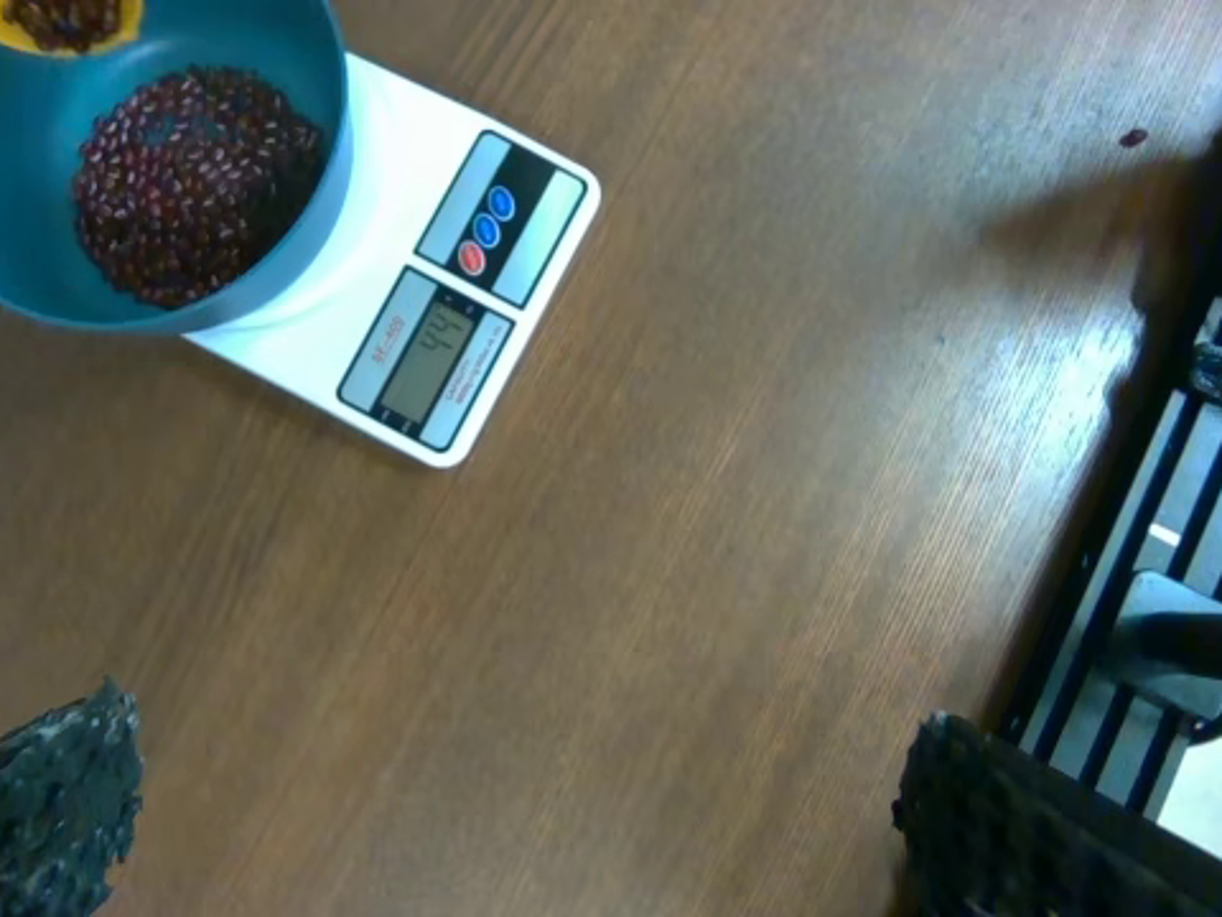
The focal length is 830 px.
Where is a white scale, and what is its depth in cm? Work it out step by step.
Location: (388, 340)
Edge pixels: (322, 408), (479, 113)
Size in pixels = sqrt((479 - 322)**2 + (408 - 113)**2) = 334 px
Physical size ~ 15.2 cm
Distance = focal length * physical size / size in pixels = 830 * 15.2 / 334 = 37.8 cm
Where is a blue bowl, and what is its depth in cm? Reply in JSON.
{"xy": [3, 105], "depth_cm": 33.5}
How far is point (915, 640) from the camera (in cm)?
36.0
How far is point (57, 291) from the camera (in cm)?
33.3
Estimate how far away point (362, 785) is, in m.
0.36
